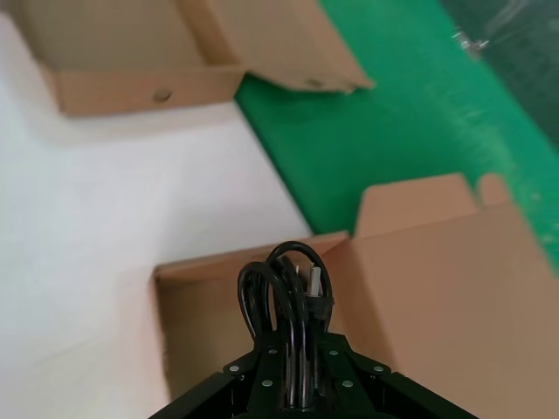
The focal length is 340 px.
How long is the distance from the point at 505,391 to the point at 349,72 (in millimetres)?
420

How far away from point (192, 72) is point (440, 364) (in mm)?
350

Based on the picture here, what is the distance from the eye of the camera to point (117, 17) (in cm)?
38.8

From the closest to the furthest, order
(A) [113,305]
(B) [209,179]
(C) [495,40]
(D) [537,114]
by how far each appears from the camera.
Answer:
(A) [113,305], (B) [209,179], (D) [537,114], (C) [495,40]

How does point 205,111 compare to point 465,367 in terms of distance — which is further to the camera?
point 205,111

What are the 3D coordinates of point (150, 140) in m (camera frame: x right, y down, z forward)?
(-0.129, -0.069, 0.338)

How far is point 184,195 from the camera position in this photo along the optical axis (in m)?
0.328

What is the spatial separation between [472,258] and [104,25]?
1.522 feet

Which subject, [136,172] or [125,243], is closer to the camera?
[125,243]

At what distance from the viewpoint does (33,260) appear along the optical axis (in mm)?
256

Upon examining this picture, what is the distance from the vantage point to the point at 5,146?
282mm

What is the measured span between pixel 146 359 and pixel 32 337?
0.078 m

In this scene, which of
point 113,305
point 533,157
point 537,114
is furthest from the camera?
point 537,114

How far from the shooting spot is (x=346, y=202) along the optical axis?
0.392 m

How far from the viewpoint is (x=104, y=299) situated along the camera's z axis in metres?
0.264

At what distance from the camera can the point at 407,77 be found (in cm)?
55.9

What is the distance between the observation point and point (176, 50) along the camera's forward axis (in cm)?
40.2

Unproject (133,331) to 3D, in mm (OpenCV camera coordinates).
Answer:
(-115, 93, 263)

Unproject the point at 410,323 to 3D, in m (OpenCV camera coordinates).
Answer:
(0.114, 0.099, 0.299)

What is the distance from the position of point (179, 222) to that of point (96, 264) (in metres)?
0.076

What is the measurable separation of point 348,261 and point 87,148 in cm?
25.9

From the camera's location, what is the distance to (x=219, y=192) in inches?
13.60

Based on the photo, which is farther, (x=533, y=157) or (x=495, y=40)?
(x=495, y=40)
